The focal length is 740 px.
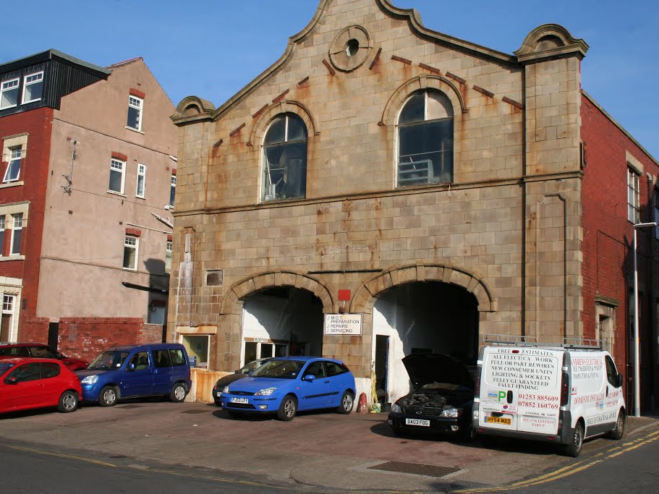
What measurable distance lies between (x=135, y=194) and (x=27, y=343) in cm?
1395

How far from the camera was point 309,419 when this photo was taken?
17644 mm

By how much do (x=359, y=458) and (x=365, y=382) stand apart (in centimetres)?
752

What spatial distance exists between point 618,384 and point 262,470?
7864mm

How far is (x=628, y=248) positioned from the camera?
22458 millimetres

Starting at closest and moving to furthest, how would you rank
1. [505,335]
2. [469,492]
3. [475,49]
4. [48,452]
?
[469,492] < [48,452] < [505,335] < [475,49]

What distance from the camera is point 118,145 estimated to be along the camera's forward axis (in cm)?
3522

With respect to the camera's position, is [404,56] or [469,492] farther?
[404,56]

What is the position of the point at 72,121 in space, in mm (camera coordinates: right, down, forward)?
(-11525, -5649, 33074)

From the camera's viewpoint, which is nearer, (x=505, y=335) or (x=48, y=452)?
(x=48, y=452)

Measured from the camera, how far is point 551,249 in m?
18.7

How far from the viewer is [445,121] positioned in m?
21.0

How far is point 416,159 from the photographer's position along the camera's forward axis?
21437 mm

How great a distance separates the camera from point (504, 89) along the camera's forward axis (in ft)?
66.1

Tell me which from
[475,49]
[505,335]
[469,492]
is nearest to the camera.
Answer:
[469,492]

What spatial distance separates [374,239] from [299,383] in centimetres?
557

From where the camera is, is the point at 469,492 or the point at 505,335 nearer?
the point at 469,492

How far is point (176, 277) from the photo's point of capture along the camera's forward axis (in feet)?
81.8

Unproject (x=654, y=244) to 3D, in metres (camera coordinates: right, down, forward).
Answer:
(11.10, -0.07, 25.07)

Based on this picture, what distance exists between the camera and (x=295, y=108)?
23.6 metres

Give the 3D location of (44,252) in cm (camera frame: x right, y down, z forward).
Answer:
(-1210, 25, 3130)

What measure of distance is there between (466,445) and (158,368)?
10.1m

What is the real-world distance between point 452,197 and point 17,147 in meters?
21.8
